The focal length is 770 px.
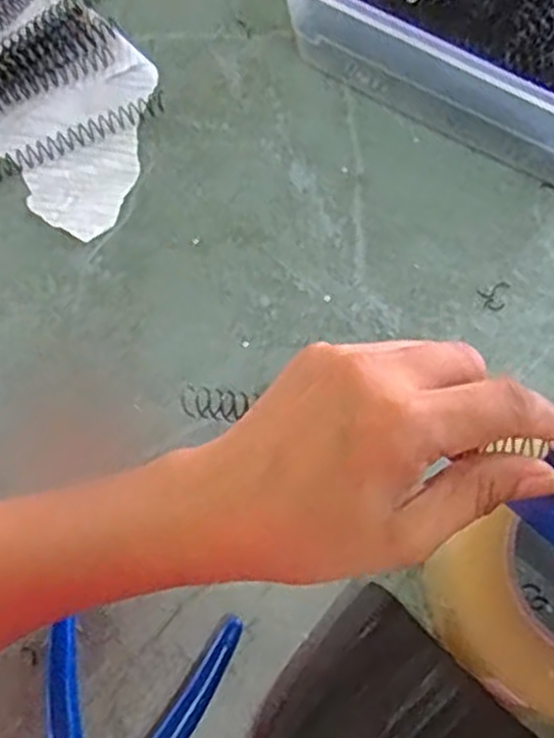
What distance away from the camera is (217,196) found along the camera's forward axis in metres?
0.450

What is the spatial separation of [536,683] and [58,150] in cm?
37.7

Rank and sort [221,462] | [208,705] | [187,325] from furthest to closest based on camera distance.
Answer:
[187,325] → [208,705] → [221,462]

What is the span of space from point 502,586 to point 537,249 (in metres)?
0.208

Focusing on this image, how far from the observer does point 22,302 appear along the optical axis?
42.2cm

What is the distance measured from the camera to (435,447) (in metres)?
0.219

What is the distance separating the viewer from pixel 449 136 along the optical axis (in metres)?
0.464

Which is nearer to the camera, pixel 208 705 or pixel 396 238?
pixel 208 705

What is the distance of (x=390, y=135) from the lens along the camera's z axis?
1.536 feet

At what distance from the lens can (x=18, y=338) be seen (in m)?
0.415

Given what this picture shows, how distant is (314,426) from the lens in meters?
0.230

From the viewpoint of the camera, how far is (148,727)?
13.42 inches

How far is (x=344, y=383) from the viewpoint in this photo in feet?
0.751

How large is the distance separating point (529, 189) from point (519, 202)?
0.011 m

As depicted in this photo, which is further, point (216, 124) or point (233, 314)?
point (216, 124)

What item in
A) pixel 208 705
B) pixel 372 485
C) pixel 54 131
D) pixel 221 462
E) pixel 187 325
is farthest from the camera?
pixel 54 131

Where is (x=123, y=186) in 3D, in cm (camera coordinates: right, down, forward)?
(-8.7, -10.4, 44.6)

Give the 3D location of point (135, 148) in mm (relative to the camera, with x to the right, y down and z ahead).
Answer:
(-84, -131, 464)

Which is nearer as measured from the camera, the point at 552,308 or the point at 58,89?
the point at 552,308

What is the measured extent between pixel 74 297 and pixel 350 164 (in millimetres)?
177

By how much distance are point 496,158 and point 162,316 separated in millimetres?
221

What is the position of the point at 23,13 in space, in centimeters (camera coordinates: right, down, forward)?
(-15.8, -22.2, 49.2)
